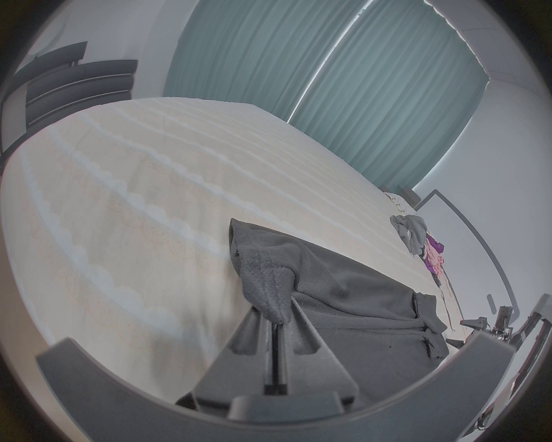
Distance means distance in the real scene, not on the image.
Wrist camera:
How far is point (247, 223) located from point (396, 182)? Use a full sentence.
Measured in 3D, the distance from point (247, 223) to point (396, 182) is 204.8 centimeters.

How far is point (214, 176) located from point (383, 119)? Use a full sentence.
Measured in 3D, the distance from point (214, 176) to point (383, 119) is 175.9 centimeters.

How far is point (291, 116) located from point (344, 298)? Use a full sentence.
Measured in 3D, the distance from point (291, 116) to point (344, 298) is 161.9 centimeters.

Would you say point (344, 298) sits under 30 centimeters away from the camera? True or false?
True.

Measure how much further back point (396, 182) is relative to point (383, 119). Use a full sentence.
Behind point (383, 119), at a greater camera distance, sits point (396, 182), by 36.7 centimeters.

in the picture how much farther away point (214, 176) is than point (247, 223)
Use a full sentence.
Measured from the camera, point (214, 176) sits behind point (247, 223) by 2.9 centimeters.

